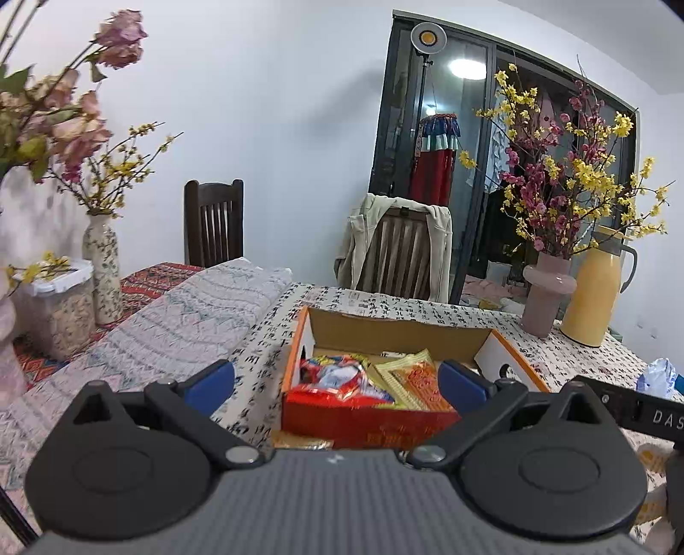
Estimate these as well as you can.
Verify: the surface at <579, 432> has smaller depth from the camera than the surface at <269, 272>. yep
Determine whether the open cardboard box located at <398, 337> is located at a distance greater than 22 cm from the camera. yep
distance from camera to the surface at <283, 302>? 67.3 cm
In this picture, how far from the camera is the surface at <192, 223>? 91.3 cm
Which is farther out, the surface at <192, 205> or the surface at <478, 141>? the surface at <478, 141>
